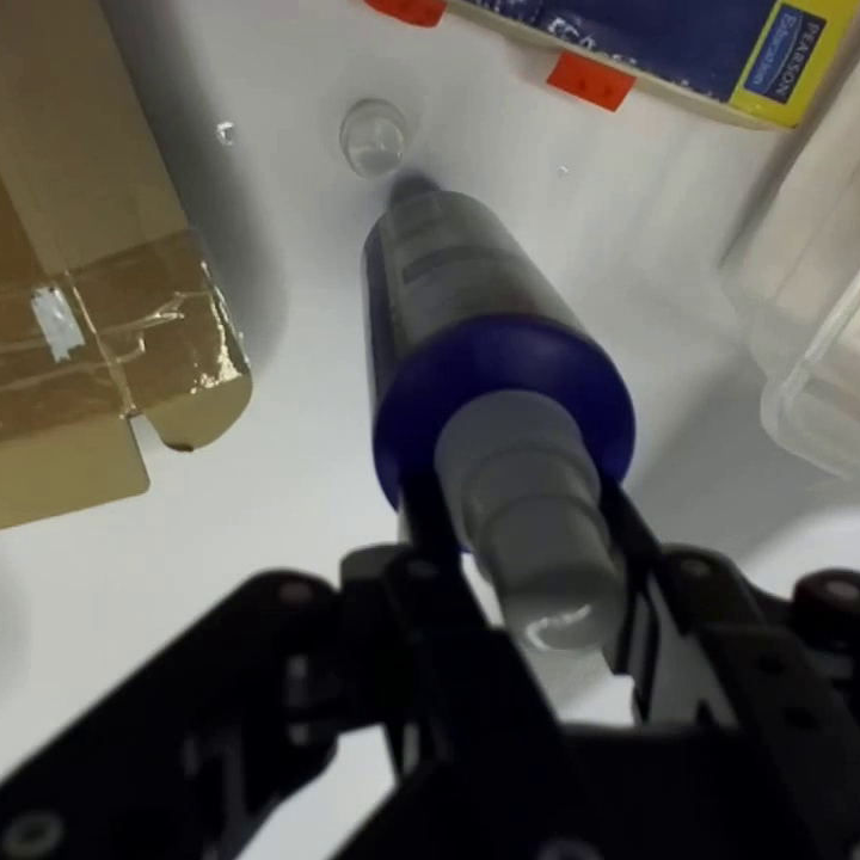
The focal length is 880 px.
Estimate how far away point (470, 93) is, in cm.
30.9
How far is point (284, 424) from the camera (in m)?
0.36
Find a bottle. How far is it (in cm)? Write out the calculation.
Position in the image: (504, 407)
Edges: (373, 420), (632, 407)
Size in the image = √((632 - 373)² + (420 - 407)²) = 259 px
Physical size ≈ 4.8 cm
Depth = focal length × physical size / size in the image = 880 × 4.8 / 259 = 16.3 cm
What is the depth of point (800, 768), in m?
0.08
